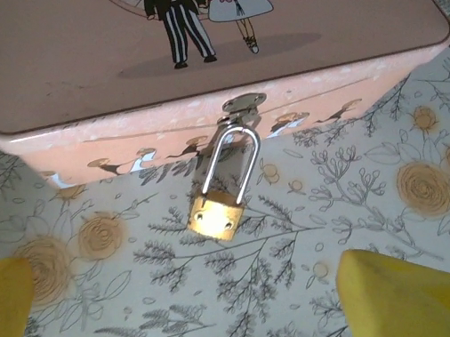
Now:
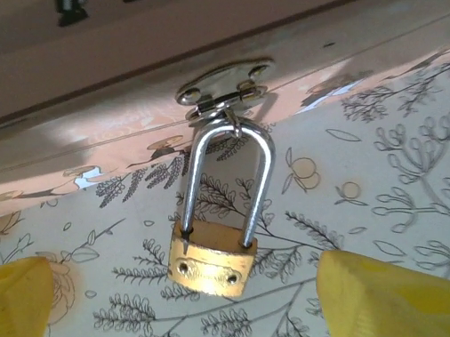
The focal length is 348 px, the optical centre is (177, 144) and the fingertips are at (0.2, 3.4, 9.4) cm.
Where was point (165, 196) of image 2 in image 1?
[184, 181]
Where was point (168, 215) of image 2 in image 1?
[186, 193]
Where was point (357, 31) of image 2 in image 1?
[301, 87]
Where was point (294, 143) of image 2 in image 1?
[265, 155]
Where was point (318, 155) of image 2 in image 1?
[278, 163]
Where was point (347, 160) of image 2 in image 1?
[295, 168]
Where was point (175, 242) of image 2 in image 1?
[197, 199]
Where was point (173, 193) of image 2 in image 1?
[190, 179]
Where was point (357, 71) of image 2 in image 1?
[301, 111]
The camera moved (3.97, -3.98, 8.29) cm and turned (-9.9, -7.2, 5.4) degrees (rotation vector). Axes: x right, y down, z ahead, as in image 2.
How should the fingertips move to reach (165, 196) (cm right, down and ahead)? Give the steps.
In image 1: (184, 181)
Lens distortion: small
Without the rotation = (184, 181) rotated by (9.9, 7.2, -5.4) degrees = (229, 118)
Disparity in y = 118 - 196 = -78 px
Pixels from centre = 118 - 144 = -26 px
Depth = (focal length × move down - pixels from centre × move ahead) / disparity = (348 × (-3.98) - (-26) × 8.29) / (-78) = (-1385.04 - (-215.54)) / (-78) = -1169.5 / (-78) = 15.0 cm
Right of the camera = (x - centre x) × depth / focal length = (165 - 177) × 15.0 / 348 = -0.5 cm
Down from the camera = (y - centre y) × depth / focal length = (196 - 144) × 15.0 / 348 = 2.2 cm
Offset = (right, down, depth) - fingertips = (-0.5, 2.2, 15.0) - (0.2, 3.4, 9.4) = (-0.7, -1.2, 5.6) cm
If I closed now, would that point be between the fingertips? no
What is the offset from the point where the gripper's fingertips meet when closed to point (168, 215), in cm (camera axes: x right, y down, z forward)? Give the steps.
In image 1: (186, 193)
Lens distortion: small
Without the rotation = (186, 193) rotated by (9.9, 7.2, -5.4) degrees = (232, 130)
Disparity in y = 130 - 215 = -85 px
Pixels from centre = 130 - 144 = -14 px
Depth = (focal length × move down - pixels from centre × move ahead) / disparity = (348 × (-3.98) - (-14) × 8.29) / (-85) = (-1385.04 - (-116.06)) / (-85) = -1268.98 / (-85) = 14.9 cm
Right of the camera = (x - centre x) × depth / focal length = (168 - 177) × 14.9 / 348 = -0.4 cm
Down from the camera = (y - centre y) × depth / focal length = (215 - 144) × 14.9 / 348 = 3.0 cm
Offset = (right, down, depth) - fingertips = (-0.4, 3.0, 14.9) - (0.2, 3.4, 9.4) = (-0.6, -0.4, 5.5) cm
If I closed now, would that point be between the fingertips? no
